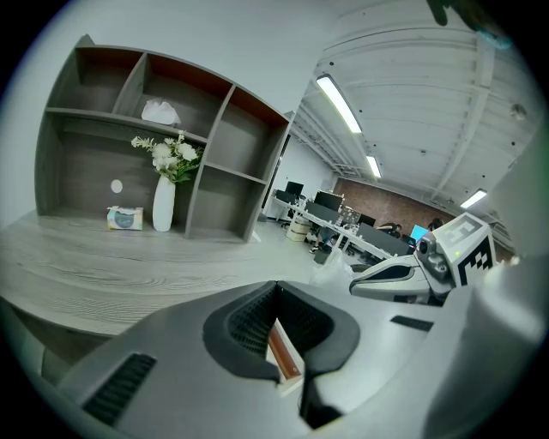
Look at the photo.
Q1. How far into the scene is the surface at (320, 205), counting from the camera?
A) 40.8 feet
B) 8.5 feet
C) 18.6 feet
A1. B

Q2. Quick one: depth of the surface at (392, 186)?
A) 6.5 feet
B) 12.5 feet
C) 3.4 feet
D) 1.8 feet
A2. B

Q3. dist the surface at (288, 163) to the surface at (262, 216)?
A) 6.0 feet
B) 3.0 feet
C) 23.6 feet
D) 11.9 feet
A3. A

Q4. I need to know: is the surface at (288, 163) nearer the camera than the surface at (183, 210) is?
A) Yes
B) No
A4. B

